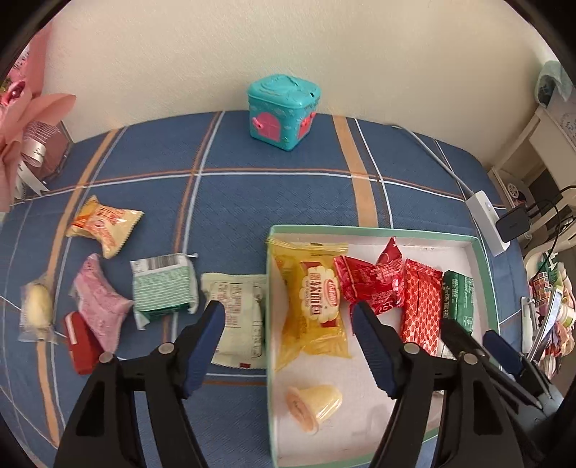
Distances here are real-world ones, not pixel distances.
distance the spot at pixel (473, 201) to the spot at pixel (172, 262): 450 mm
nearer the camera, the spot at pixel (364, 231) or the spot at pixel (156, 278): The spot at pixel (156, 278)
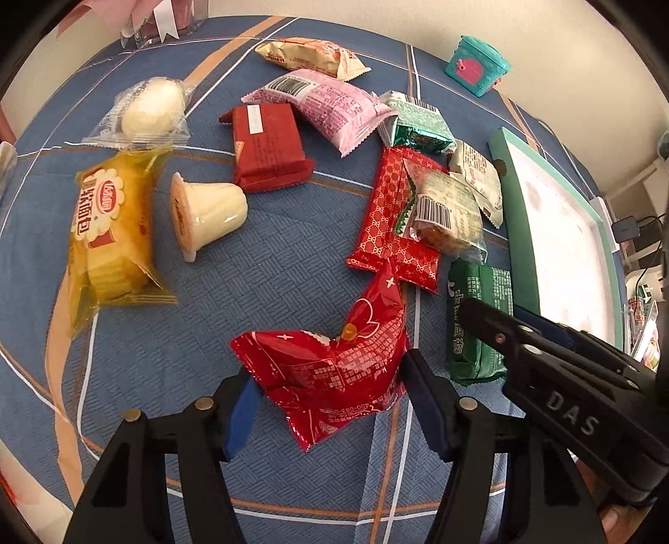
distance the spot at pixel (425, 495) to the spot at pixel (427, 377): 109 mm
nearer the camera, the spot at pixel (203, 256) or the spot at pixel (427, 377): The spot at pixel (427, 377)
